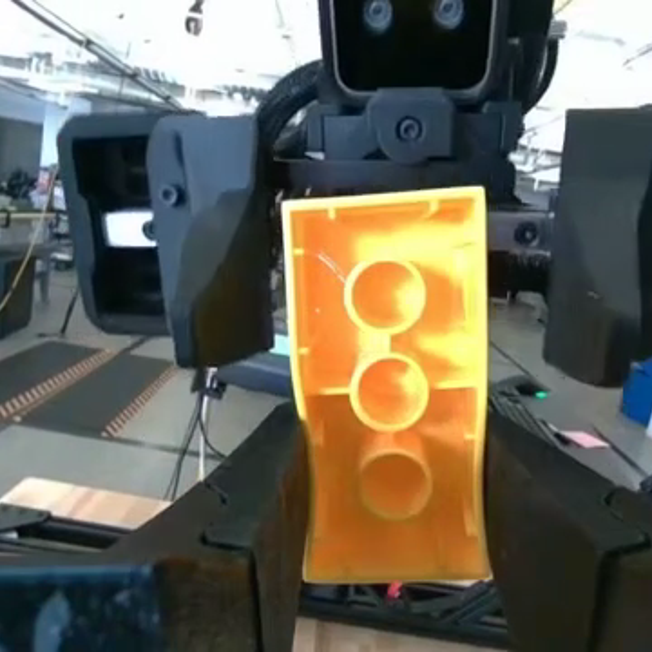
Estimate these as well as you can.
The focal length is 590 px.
the yellow block_width	3.1 cm
depth of the yellow block	9.5 cm
the yellow block span	6.5 cm
